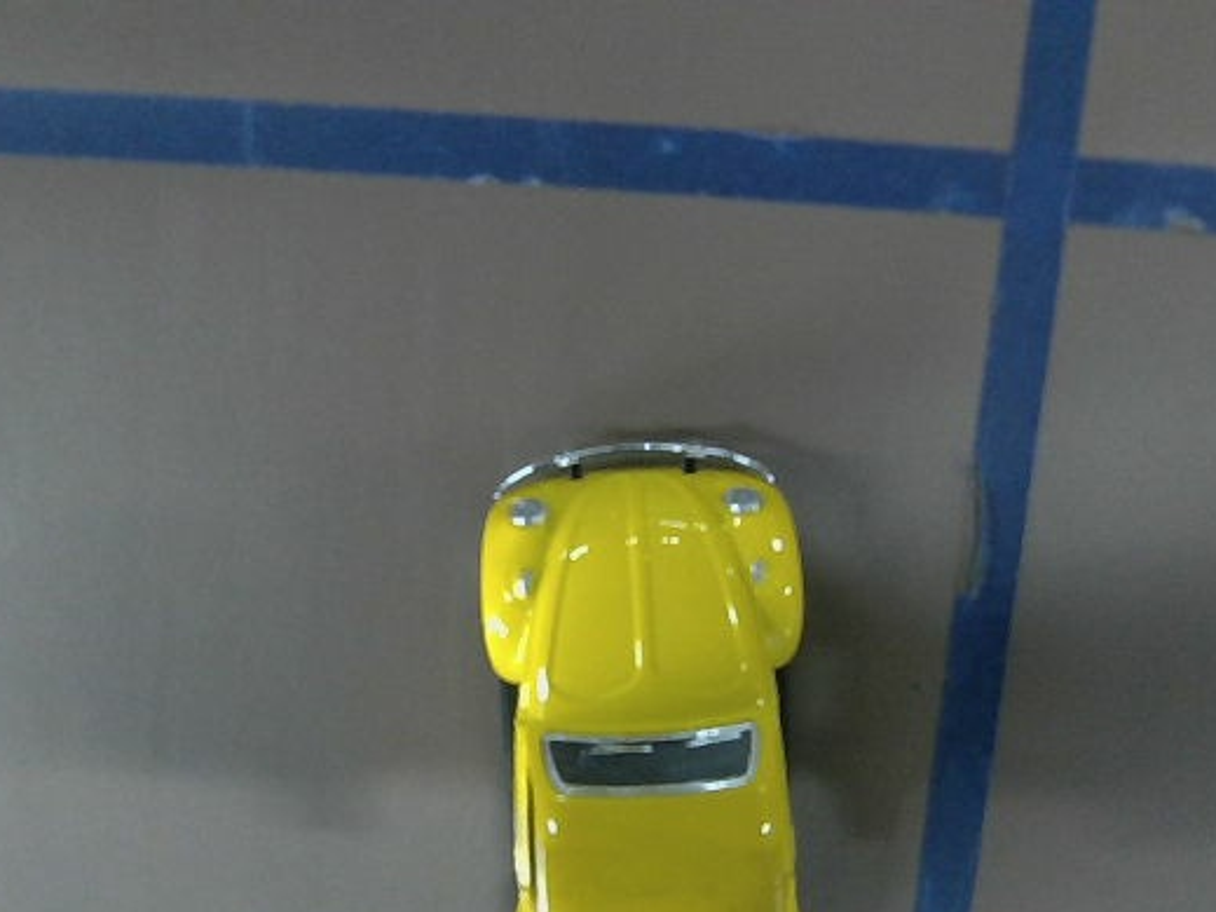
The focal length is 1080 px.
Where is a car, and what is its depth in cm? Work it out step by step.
Position in the image: (640, 561)
Opposite edges: (513, 784), (785, 781)
Apparent span = sqrt((785 - 513)^2 + (784 - 781)^2) = 272 px
Real span: about 3.9 cm
Depth = focal length * real span / apparent span = 1080 * 3.9 / 272 = 15.5 cm
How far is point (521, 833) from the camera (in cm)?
15.7
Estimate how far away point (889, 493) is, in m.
0.18
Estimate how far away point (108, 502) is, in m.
0.18
